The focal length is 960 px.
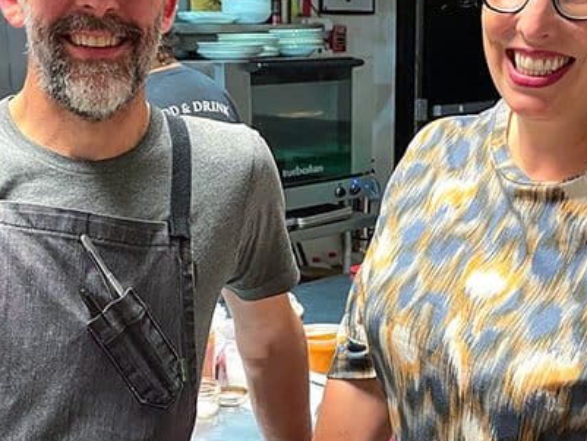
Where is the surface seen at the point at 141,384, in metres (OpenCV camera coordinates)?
(-0.16, 0.17, 0.97)

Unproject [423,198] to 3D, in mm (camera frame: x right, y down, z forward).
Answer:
(149, -25, 1100)

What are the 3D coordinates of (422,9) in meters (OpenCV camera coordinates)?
(0.56, -0.92, 4.22)

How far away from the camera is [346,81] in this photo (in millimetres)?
3689

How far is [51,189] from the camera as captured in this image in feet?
3.27

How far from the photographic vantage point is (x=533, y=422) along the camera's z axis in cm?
90

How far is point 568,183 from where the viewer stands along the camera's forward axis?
959mm

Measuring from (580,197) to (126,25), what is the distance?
497 mm

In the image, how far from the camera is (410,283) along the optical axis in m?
1.04

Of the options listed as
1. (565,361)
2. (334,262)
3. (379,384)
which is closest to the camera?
(565,361)

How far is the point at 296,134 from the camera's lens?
3534 millimetres

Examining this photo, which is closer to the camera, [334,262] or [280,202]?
[280,202]

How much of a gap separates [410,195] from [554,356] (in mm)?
292

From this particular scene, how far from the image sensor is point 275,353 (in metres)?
1.23

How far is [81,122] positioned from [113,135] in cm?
4

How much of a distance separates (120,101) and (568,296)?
19.3 inches

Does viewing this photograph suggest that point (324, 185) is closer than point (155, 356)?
No

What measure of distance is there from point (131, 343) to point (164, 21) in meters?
0.37

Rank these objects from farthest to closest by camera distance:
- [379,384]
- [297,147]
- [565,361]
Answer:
[297,147] → [379,384] → [565,361]

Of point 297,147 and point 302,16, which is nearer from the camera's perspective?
point 297,147

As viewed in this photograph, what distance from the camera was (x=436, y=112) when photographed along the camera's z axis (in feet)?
14.1

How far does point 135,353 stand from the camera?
973 millimetres

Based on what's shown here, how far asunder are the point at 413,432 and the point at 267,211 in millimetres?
308
